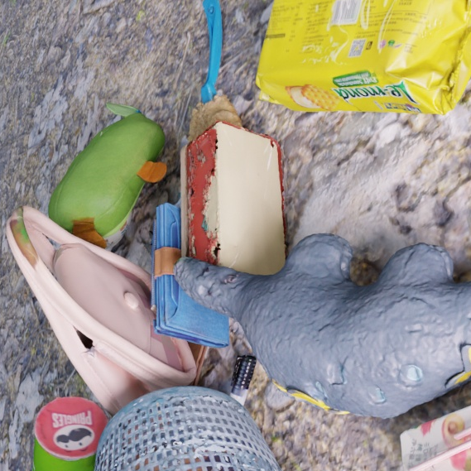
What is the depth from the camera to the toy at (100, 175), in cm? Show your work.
Edges: (149, 118), (77, 237)
Actual span across the line of sight: about 17.1 cm
Span in pixels = sqrt((149 - 77)^2 + (237 - 118)^2) = 139 px
Focal length: about 760 px
Distance from the camera = focal length * actual span / span in pixels = 760 * 17.1 / 139 = 93.5 cm
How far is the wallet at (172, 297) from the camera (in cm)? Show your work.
Edges: (176, 205), (176, 338)
Actual span across the line of sight: about 13.6 cm
Span in pixels = 338 - 205 = 133 px
Distance from the camera = focal length * actual span / span in pixels = 760 * 13.6 / 133 = 77.7 cm
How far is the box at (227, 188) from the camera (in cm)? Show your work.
Edges: (236, 126), (236, 270)
Actual span across the line of sight: about 14.1 cm
Span in pixels = 270 - 126 = 144 px
Distance from the camera = focal length * actual span / span in pixels = 760 * 14.1 / 144 = 74.4 cm
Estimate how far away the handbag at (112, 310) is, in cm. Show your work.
Edges: (27, 206), (135, 399)
Actual span across the line of sight: about 22.2 cm
Span in pixels = sqrt((135 - 27)^2 + (399 - 206)^2) = 221 px
Distance from the camera = focal length * actual span / span in pixels = 760 * 22.2 / 221 = 76.3 cm
